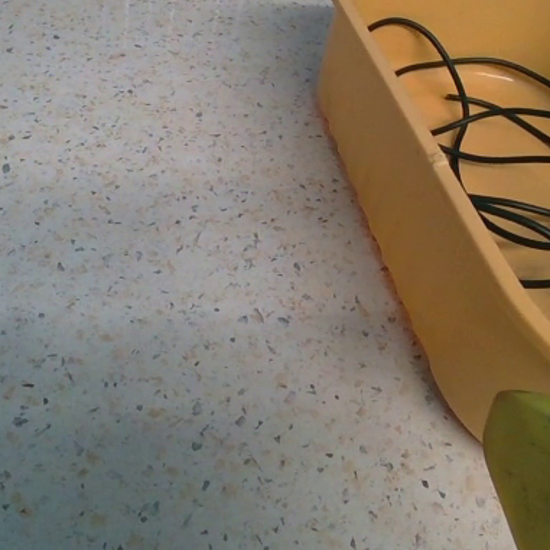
tool tip to the yellow bin located at (x=494, y=337): 4 in
